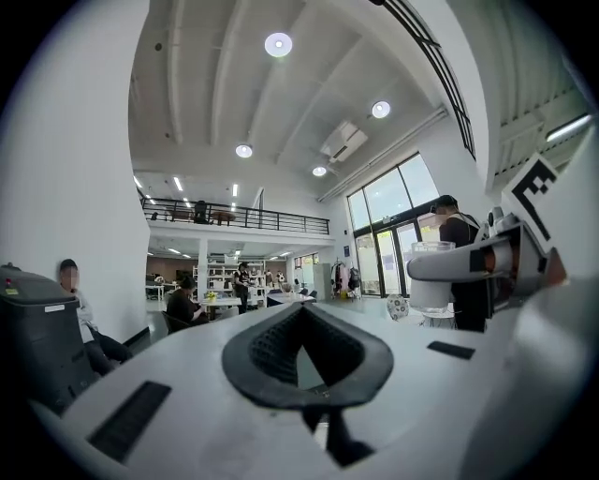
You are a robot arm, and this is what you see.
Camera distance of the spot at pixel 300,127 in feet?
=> 13.0
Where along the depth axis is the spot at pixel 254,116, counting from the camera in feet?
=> 10.9
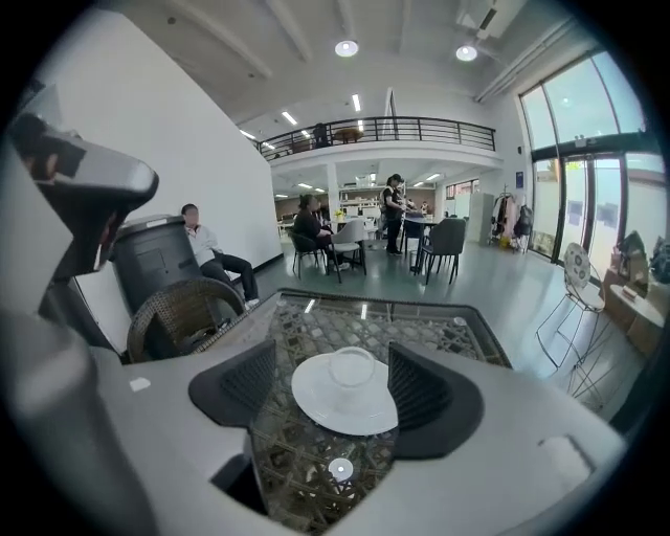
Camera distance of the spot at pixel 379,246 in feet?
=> 11.7
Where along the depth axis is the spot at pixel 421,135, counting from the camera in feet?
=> 10.3
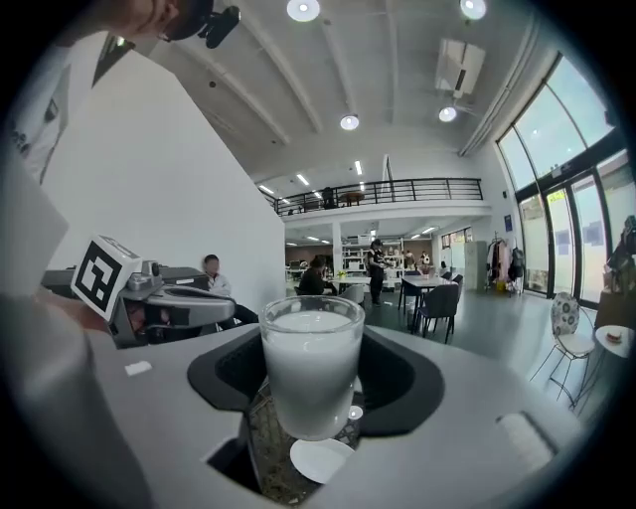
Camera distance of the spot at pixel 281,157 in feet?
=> 16.9
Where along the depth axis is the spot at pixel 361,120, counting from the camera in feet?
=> 12.4
